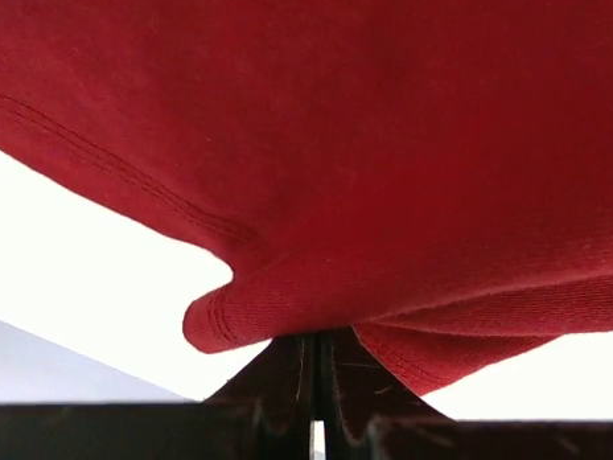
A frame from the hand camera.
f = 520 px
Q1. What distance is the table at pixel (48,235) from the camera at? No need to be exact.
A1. 18 cm.

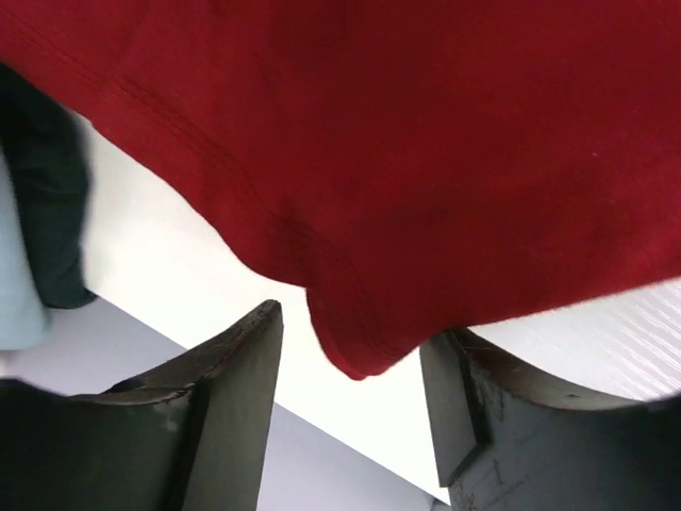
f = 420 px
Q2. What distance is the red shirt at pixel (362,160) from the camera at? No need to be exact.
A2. 10 cm.

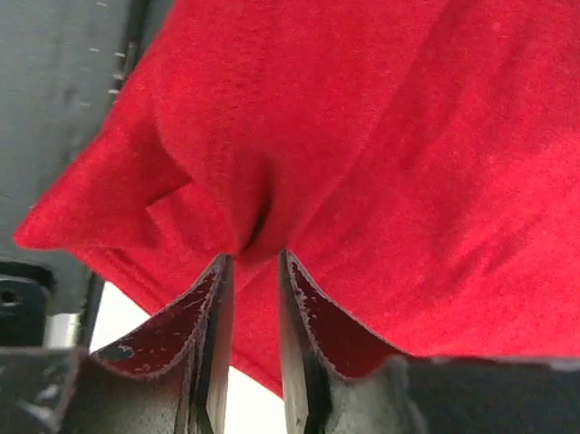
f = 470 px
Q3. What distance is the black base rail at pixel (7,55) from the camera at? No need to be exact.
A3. 13 cm.

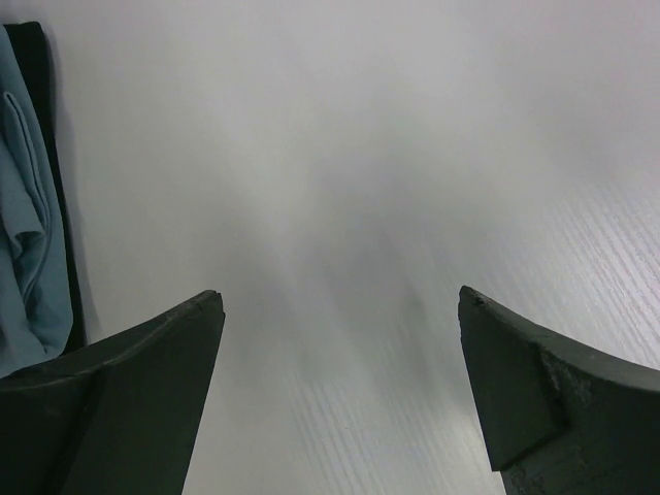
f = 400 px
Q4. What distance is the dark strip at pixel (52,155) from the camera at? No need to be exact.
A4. 24 cm.

